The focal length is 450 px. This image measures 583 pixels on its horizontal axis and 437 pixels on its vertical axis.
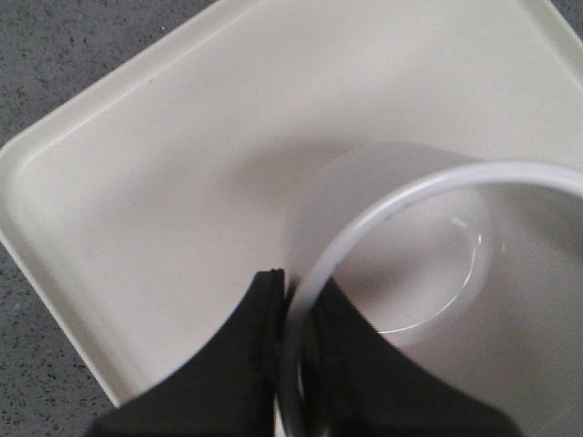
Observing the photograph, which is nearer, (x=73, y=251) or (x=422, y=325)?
(x=422, y=325)

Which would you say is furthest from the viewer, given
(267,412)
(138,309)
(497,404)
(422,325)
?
(138,309)

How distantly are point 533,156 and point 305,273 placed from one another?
0.20 meters

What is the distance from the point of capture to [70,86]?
244mm

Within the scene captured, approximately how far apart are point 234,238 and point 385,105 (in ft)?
0.36

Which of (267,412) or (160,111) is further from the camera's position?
(160,111)

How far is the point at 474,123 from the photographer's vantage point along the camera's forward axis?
248mm

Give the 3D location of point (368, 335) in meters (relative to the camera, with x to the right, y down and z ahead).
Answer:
(0.014, 0.026, 0.085)

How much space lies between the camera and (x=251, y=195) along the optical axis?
0.792 ft

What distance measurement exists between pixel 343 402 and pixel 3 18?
10.89 inches

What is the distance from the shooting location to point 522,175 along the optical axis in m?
0.09

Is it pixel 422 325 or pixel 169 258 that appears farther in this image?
pixel 169 258

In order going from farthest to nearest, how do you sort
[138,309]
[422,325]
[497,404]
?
[138,309], [422,325], [497,404]

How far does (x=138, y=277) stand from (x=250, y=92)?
115mm

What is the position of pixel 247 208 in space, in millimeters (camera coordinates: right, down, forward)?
(-24, 5, 241)

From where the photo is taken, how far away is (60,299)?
0.23 metres

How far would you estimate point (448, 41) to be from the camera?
25.1cm

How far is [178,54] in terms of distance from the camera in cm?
24.3

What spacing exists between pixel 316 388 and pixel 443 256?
0.374 feet

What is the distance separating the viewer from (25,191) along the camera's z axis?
235 mm

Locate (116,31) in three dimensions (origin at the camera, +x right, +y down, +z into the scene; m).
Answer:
(-0.097, -0.092, 0.248)

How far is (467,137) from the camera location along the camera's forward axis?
0.25 metres

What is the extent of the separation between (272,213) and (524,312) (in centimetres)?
12.7
